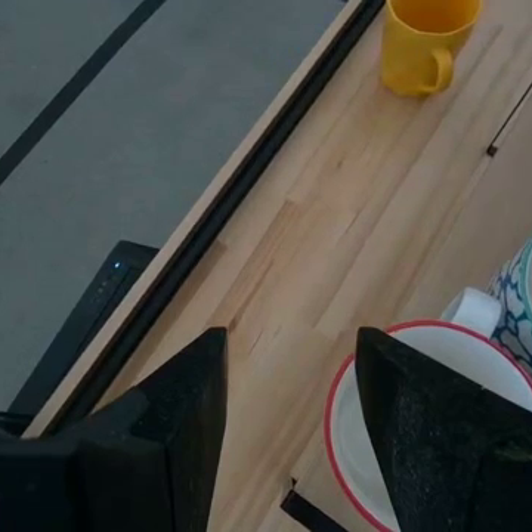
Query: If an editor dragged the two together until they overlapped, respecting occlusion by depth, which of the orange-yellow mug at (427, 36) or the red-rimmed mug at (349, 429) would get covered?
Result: The orange-yellow mug.
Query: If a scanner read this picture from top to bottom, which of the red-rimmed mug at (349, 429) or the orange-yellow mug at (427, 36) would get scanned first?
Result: The orange-yellow mug.
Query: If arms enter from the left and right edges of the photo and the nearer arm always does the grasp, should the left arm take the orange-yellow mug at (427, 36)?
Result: No.
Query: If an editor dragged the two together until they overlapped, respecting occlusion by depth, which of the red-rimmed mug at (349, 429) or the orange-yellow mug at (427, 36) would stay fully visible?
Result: The red-rimmed mug.
